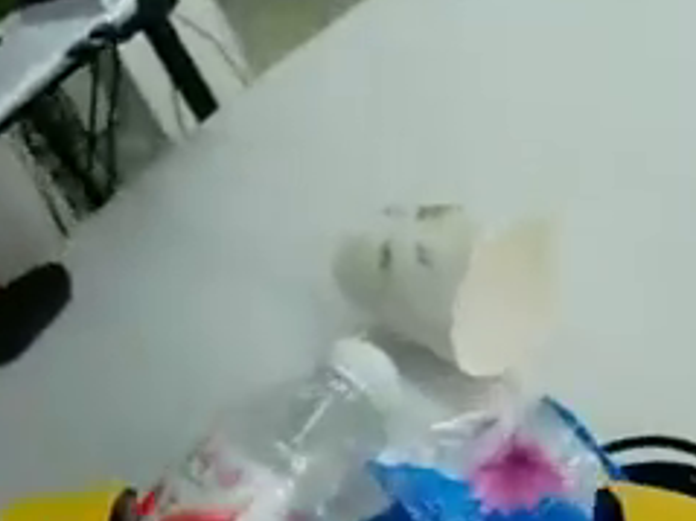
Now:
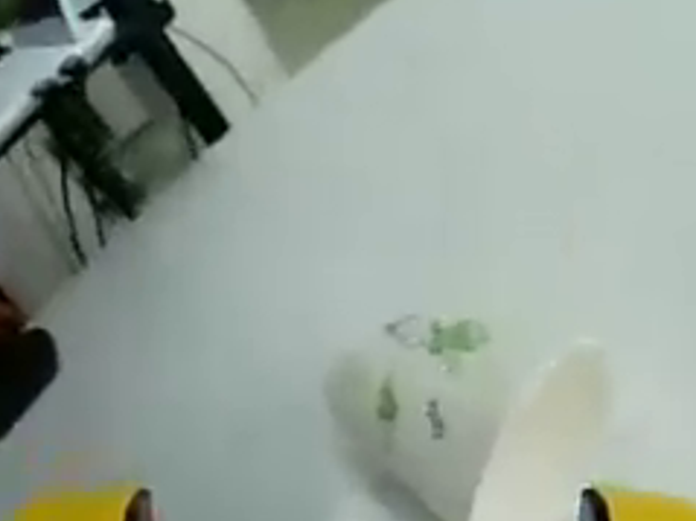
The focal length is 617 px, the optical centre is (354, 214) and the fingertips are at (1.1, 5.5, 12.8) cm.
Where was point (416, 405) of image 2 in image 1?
[406, 253]
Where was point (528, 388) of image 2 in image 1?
[492, 230]
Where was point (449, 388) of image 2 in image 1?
[433, 239]
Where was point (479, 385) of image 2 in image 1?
[454, 236]
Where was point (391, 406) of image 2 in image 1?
[387, 257]
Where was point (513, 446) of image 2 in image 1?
[484, 273]
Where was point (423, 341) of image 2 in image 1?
[411, 215]
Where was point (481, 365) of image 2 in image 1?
[456, 223]
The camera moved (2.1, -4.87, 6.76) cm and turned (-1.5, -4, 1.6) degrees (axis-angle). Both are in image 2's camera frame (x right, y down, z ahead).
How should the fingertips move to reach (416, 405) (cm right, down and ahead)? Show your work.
Same point in image 1: (406, 253)
Lens distortion: small
Corrected for the turn = (406, 253) rotated by (1.5, 4, -1.6) degrees = (450, 235)
Parallax in y = 235 - 405 = -170 px
Pixels from centre = 235 - 214 = 21 px
Depth = (focal length × move down - pixels from centre × move ahead) / parallax = (617 × (-4.87) - 21 × 6.76) / (-170) = (-3004.79 - 141.96) / (-170) = -3146.75 / (-170) = 18.5 cm
Right of the camera ≈ 1.9 cm
Down from the camera ≈ 5.9 cm
Offset = (right, down, depth) - fingertips = (1.9, 5.9, 18.5) - (1.1, 5.5, 12.8) = (0.8, 0.4, 5.7) cm
Is that point where the fingertips would close? no
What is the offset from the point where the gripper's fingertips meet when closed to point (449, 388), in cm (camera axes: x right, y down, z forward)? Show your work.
Same point in image 1: (433, 239)
Lens distortion: small
Corrected for the turn = (433, 239) rotated by (1.5, 4, -1.6) degrees = (478, 220)
Parallax in y = 220 - 388 = -168 px
Pixels from centre = 220 - 214 = 6 px
Depth = (focal length × move down - pixels from centre × move ahead) / parallax = (617 × (-4.87) - 6 × 6.76) / (-168) = (-3004.79 - 40.56) / (-168) = -3045.35 / (-168) = 18.1 cm
Right of the camera ≈ 2.9 cm
Down from the camera ≈ 5.3 cm
Offset = (right, down, depth) - fingertips = (2.9, 5.3, 18.1) - (1.1, 5.5, 12.8) = (1.8, -0.2, 5.3) cm
Is that point where the fingertips would close? no
